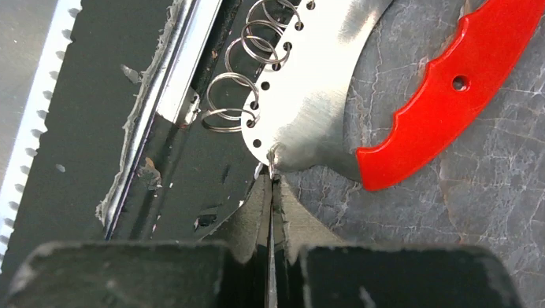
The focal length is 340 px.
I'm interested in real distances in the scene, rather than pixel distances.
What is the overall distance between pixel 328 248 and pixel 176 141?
14.5 cm

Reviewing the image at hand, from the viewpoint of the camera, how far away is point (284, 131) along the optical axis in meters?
0.156

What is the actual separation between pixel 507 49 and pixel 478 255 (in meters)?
0.140

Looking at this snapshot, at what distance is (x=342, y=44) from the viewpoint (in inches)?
5.85

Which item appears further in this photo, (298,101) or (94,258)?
(298,101)

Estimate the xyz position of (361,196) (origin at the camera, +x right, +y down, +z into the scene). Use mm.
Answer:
(41, 20, 157)

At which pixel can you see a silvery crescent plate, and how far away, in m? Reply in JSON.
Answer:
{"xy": [315, 86], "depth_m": 0.152}

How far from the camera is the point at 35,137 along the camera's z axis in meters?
0.178

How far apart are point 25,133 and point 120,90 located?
60mm

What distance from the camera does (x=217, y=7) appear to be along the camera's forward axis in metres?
0.155

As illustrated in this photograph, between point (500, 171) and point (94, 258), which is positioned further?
point (500, 171)

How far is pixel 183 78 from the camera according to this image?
0.531 feet

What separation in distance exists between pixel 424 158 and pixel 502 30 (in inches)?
2.41

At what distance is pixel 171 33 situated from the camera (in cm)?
15.9

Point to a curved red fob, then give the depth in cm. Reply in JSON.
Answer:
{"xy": [465, 80], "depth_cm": 14.3}

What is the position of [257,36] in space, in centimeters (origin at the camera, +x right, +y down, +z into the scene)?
(-0.7, -5.4, 15.4)

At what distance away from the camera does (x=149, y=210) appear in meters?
0.174

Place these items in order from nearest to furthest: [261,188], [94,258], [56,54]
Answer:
[94,258]
[261,188]
[56,54]

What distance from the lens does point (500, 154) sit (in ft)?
0.476
